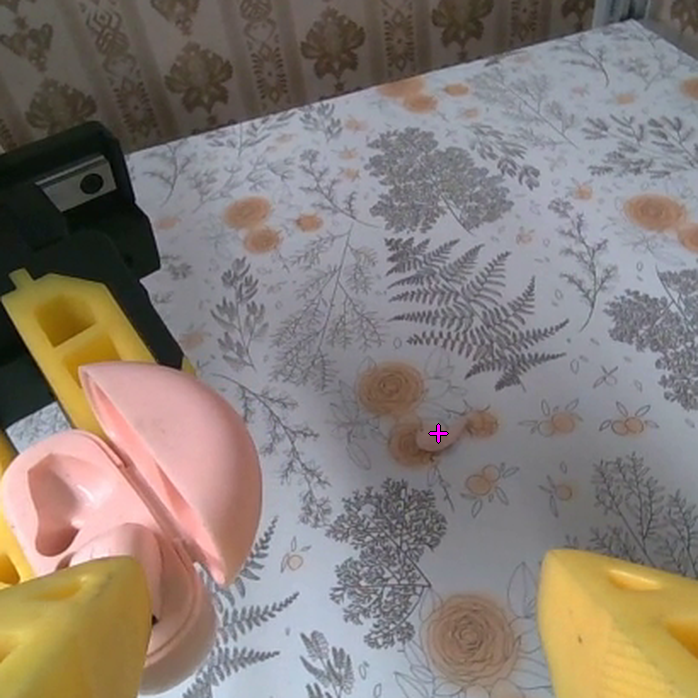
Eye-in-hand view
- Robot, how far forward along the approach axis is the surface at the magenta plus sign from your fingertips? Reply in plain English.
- About 23.5 cm along the axis.
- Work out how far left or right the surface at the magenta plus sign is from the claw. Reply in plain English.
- 5.7 cm right, approximately.
